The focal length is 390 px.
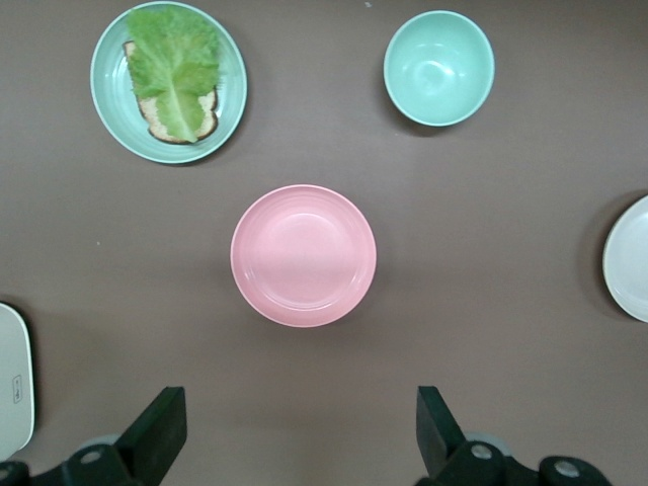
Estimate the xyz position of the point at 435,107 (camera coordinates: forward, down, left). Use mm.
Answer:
(528, -188, -147)

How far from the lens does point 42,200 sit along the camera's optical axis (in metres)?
0.55

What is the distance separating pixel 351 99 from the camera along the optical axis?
536mm

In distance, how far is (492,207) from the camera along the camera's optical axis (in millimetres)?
557

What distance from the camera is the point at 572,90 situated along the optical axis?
535mm

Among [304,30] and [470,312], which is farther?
[470,312]

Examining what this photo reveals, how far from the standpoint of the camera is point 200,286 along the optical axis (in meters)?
0.57

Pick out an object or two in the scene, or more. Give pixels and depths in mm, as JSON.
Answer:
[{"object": "beige plate", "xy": [630, 259], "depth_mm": 552}, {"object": "pink plate", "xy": [305, 255], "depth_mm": 562}]

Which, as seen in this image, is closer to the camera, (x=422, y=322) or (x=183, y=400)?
(x=183, y=400)

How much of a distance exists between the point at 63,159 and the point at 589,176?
74.1cm

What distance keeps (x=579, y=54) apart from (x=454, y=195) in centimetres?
25.2

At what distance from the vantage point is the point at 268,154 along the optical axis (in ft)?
1.79

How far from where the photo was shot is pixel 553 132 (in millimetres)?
543

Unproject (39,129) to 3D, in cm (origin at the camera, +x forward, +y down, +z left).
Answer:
(53.6, -16.3, 39.6)

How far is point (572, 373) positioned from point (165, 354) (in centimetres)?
61.5

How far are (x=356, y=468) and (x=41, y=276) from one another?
0.55 metres

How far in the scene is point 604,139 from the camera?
1.787 ft
